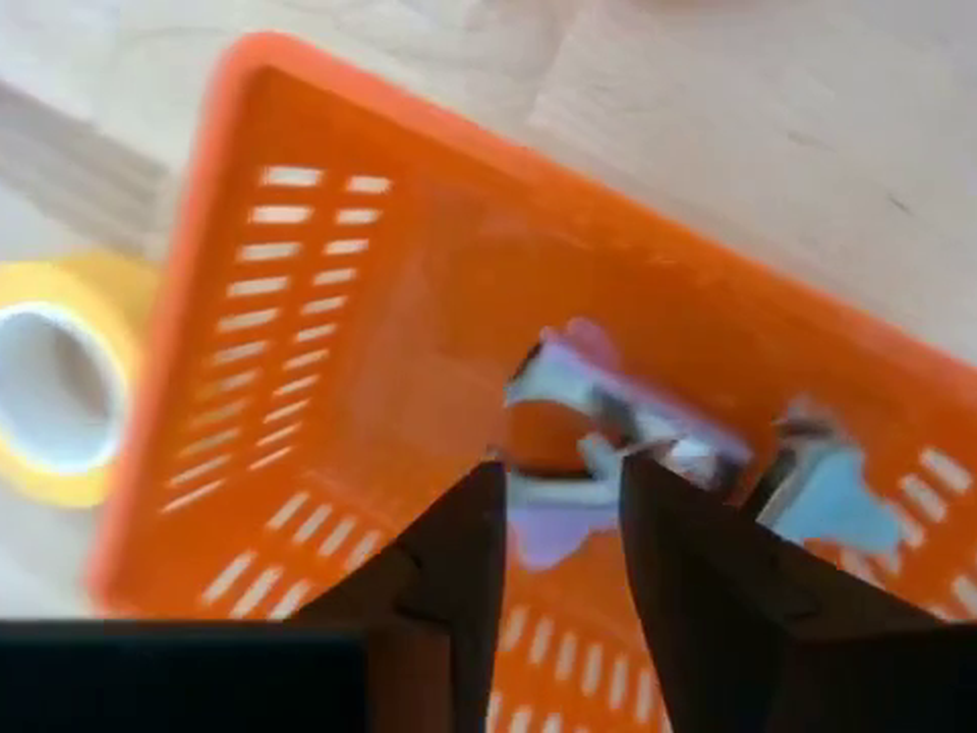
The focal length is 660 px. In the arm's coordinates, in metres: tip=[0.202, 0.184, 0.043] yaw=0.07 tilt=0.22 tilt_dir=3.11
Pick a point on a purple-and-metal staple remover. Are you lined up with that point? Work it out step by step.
Purple-and-metal staple remover: at (558, 491)
Going straight down, the gripper lands at: (577, 417)
Offset right in the image ≈ -0.002 m
Offset up in the image ≈ -0.016 m
Image right, in the arm's axes = (cos(yaw), sin(yaw)) = (cos(0.07), sin(0.07)) = (0.998, 0.070)
Image up, in the arm's axes = (-sin(yaw), cos(yaw)) = (-0.070, 0.998)
Move = offset right × image right + offset up × image up = -0.002 × (0.998, 0.070) + (-0.016) × (-0.070, 0.998) = (-0.001, -0.016) m
Goal = tip + move = (0.202, 0.184) + (-0.001, -0.016) = (0.201, 0.168) m
Distance to move = √((-0.001)² + (-0.016)²) = 0.016 m
Lined up (within 0.02 m)? 0.016 < 0.02, so yes
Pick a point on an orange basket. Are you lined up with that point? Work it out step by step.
Orange basket: at (353, 286)
Going straight down, the gripper lands at: (577, 417)
Offset right in the image ≈ -0.055 m
Offset up in the image ≈ 0.021 m
Image right, in the arm's axes = (cos(yaw), sin(yaw)) = (cos(0.07), sin(0.07)) = (0.998, 0.070)
Image up, in the arm's axes = (-sin(yaw), cos(yaw)) = (-0.070, 0.998)
Move = offset right × image right + offset up × image up = -0.055 × (0.998, 0.070) + 0.021 × (-0.070, 0.998) = (-0.056, 0.017) m
Goal = tip + move = (0.202, 0.184) + (-0.056, 0.017) = (0.146, 0.201) m
Distance to move = √((-0.056)² + 0.017²) = 0.059 m
Lined up (within 0.02 m)? 0.059 ≥ 0.02, so no
